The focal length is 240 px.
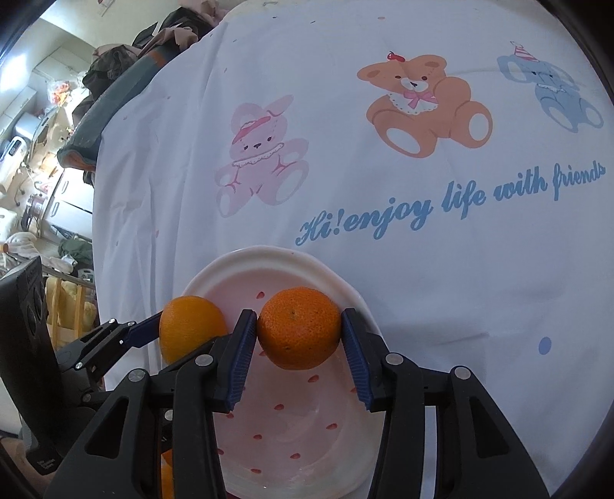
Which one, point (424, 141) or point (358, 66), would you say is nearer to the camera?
point (424, 141)

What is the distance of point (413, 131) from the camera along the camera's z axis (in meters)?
0.14

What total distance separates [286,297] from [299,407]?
8.8cm

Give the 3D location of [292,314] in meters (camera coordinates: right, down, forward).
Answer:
(-0.002, 0.028, 0.111)

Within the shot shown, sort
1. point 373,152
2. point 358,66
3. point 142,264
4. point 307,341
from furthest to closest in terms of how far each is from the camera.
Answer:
point 142,264, point 358,66, point 373,152, point 307,341

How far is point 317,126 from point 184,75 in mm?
444

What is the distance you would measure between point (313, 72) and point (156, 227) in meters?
0.27

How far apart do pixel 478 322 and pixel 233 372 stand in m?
0.12

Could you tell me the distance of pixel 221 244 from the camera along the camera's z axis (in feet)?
0.70

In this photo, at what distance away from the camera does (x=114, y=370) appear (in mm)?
227

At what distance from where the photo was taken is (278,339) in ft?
0.35

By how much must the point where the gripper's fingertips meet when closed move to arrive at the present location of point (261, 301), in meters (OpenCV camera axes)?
(-0.029, -0.001, 0.047)

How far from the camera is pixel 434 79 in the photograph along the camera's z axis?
139 millimetres

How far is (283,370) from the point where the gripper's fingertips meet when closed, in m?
0.05

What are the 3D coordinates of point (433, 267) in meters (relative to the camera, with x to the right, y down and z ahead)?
(0.077, 0.007, 0.119)

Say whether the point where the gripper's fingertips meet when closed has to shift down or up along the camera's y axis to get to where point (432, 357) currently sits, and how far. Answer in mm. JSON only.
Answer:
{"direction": "down", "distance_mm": 19}

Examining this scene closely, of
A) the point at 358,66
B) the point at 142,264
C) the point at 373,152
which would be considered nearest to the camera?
the point at 373,152

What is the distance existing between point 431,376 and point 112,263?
423 millimetres

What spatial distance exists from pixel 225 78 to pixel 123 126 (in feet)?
0.78

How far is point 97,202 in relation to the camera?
0.32m

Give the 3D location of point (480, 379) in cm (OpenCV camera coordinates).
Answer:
(9.9, 6.7, 8.5)

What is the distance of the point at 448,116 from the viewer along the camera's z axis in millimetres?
129

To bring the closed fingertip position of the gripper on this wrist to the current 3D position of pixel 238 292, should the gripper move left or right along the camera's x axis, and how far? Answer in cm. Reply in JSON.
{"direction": "left", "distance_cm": 4.8}

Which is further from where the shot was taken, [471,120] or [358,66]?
[358,66]

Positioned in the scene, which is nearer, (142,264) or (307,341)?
(307,341)

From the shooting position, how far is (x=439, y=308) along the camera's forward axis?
0.11m

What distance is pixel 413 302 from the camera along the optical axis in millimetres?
120
